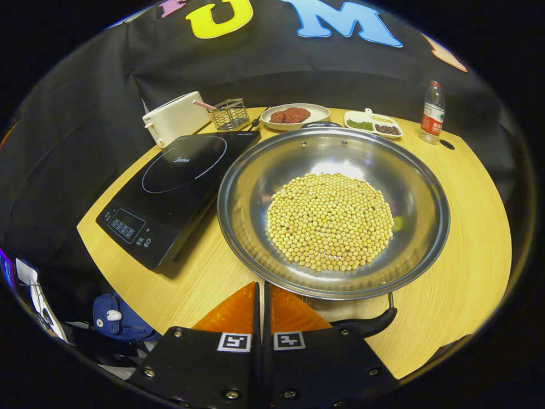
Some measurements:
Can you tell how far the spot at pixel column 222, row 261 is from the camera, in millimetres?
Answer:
Estimated at 224 millimetres.
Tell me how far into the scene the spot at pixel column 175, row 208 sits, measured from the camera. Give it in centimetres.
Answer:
Its depth is about 23.8 centimetres.
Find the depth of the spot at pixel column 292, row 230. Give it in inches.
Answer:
8.7 inches.
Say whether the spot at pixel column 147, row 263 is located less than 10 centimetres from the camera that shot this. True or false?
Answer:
false
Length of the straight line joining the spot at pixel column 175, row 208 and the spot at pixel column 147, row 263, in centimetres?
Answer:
My estimate is 10.0 centimetres.
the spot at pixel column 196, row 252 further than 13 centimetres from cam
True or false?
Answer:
true
